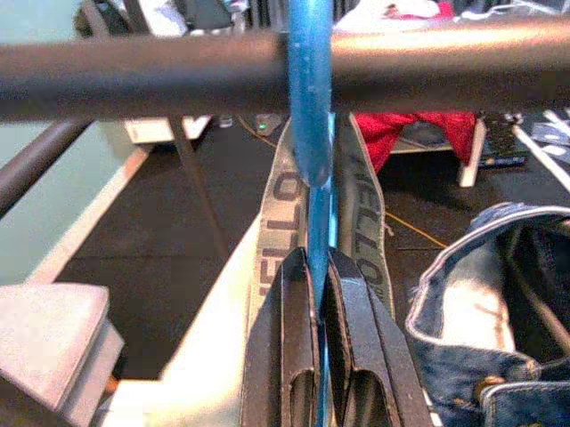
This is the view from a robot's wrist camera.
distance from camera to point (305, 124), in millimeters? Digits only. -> 70
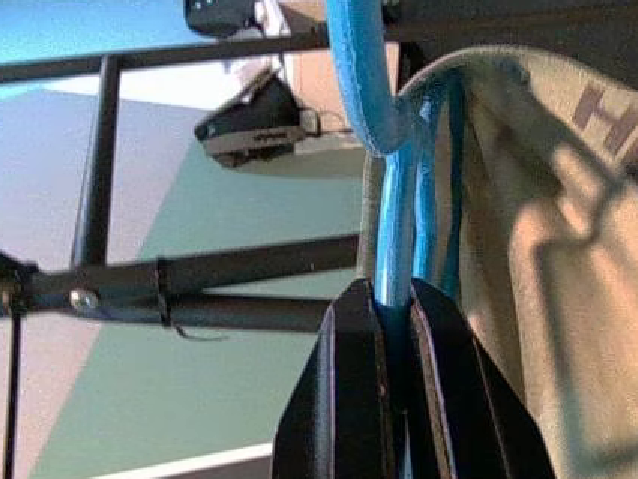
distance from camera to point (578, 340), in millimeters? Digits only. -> 133
